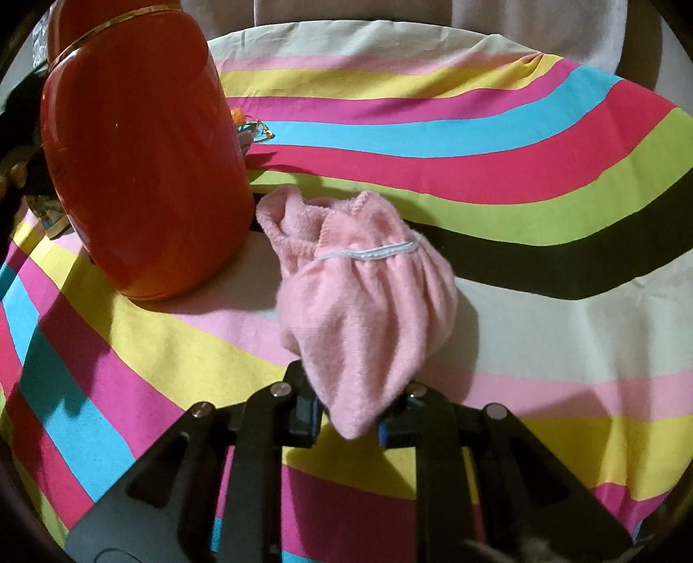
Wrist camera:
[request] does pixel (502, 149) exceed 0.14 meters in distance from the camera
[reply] yes
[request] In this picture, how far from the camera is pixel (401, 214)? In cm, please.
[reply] 20.2
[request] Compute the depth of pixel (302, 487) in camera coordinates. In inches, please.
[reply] 3.5
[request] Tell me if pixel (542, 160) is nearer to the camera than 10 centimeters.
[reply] no
